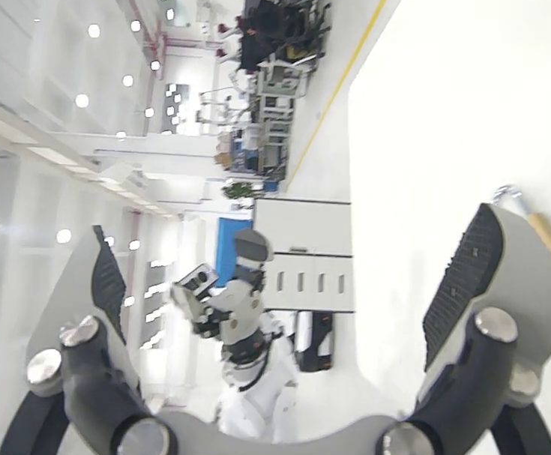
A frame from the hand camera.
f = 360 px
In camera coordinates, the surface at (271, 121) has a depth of 5.603 m.
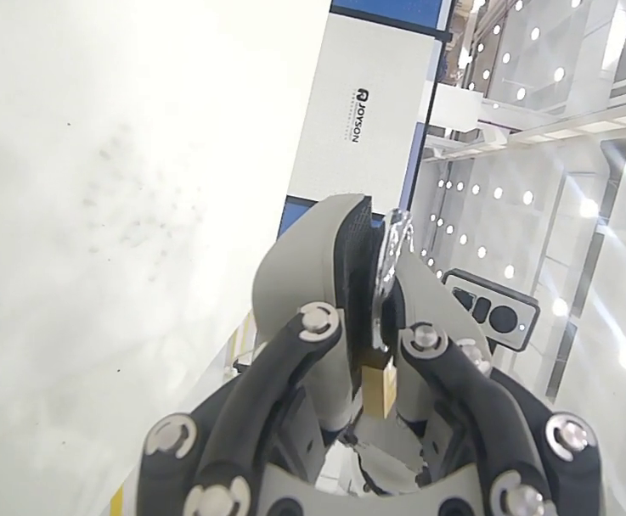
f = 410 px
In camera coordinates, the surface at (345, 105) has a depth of 2.746 m.
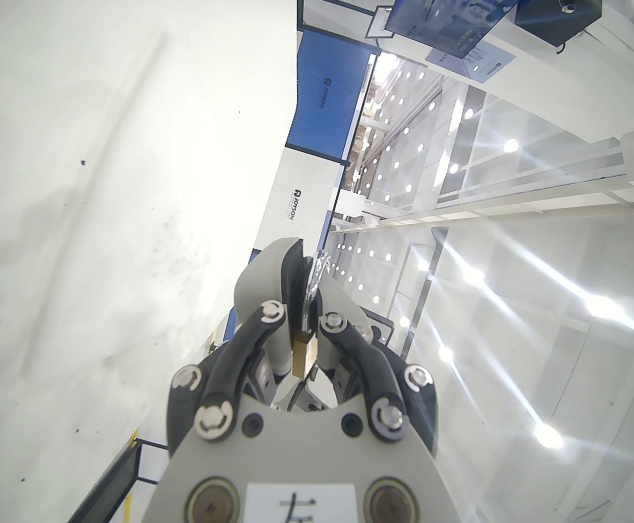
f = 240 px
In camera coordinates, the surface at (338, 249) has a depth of 8.075 m.
